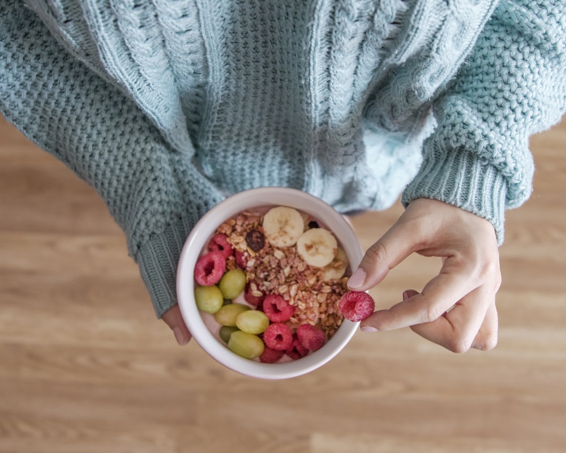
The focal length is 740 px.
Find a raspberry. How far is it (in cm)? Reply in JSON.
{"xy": [356, 305], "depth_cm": 47.3}
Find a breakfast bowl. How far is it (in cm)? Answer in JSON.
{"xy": [268, 282], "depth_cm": 52.1}
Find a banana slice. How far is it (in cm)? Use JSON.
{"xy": [283, 226], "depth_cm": 52.7}
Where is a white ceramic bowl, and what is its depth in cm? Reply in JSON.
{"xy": [204, 239], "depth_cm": 51.4}
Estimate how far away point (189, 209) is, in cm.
52.6
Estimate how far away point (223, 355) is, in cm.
50.0
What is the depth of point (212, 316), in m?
0.52
